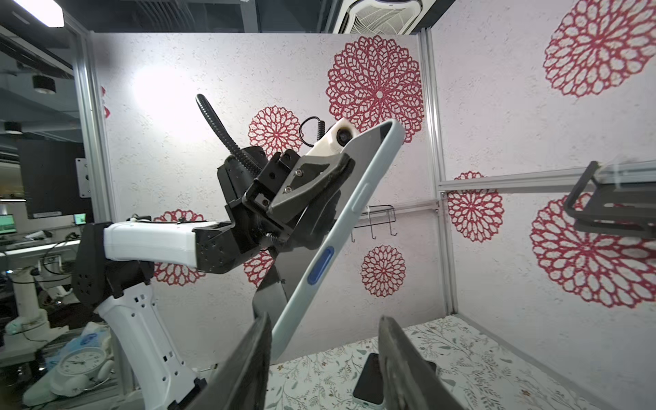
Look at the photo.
the case @ (x=341, y=227) depth (from camera) - 128 mm
lens-to-point (x=371, y=62) distance - 802 mm
range to point (x=555, y=259) - 521 mm
nearer of point (x=245, y=189) and point (x=426, y=117) - point (x=245, y=189)
